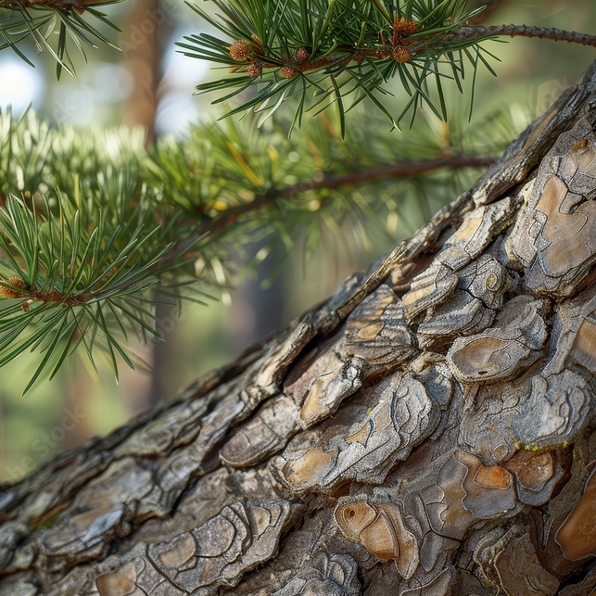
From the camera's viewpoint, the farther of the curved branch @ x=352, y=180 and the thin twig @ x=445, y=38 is the curved branch.
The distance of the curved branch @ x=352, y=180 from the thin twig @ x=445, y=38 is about 0.20 m.
